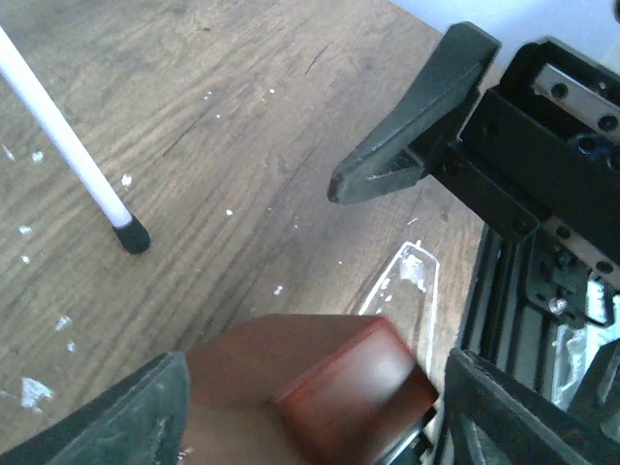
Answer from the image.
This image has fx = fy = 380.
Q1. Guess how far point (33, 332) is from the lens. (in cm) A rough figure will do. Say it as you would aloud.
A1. twenty-four centimetres

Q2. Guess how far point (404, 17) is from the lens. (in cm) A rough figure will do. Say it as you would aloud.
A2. fifty-four centimetres

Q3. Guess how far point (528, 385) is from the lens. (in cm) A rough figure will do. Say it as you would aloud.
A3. thirty-three centimetres

